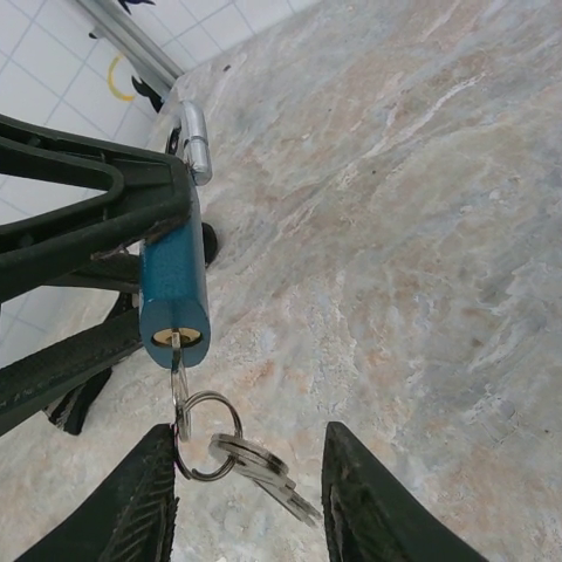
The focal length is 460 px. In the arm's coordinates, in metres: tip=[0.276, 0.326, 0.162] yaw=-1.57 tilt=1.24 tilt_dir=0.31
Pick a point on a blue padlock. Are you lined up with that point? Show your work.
Blue padlock: pixel (175, 287)
Spot straight below the gripper: (496, 540)
Error right in the picture ≈ 0.007 m, ignoring height (the point only appears left of the landing spot because of the viewpoint)
Error up in the picture ≈ 0.022 m
Picture right, in the arm's axes = (cos(yaw), sin(yaw)) = (cos(-1.57), sin(-1.57)) = (0.001, -1.000)
Picture up, in the arm's axes = (-sin(yaw), cos(yaw)) = (1.000, 0.001)
Move = error right × picture right + error up × picture up = 0.007 × (0.001, -1.000) + 0.022 × (1.000, 0.001) = (0.022, -0.007) m
New position = tip + move = (0.276, 0.326) + (0.022, -0.007) = (0.298, 0.319) m
Distance to move = √(0.022² + (-0.007)²) = 0.023 m
Lined up (within 0.02 m)? 0.023 ≥ 0.02, so no
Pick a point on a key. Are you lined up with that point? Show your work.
Key: pixel (177, 351)
Spot straight below the gripper: (496, 540)
Error right in the picture ≈ -0.006 m
Error up in the picture ≈ 0.018 m
Picture right, in the arm's axes = (cos(yaw), sin(yaw)) = (cos(-1.57), sin(-1.57)) = (0.001, -1.000)
Picture up, in the arm's axes = (-sin(yaw), cos(yaw)) = (1.000, 0.001)
Move = error right × picture right + error up × picture up = -0.006 × (0.001, -1.000) + 0.018 × (1.000, 0.001) = (0.018, 0.006) m
New position = tip + move = (0.276, 0.326) + (0.018, 0.006) = (0.294, 0.332) m
Distance to move = √(0.018² + 0.006²) = 0.019 m
Lined up (within 0.02 m)? 0.019 < 0.02, so yes
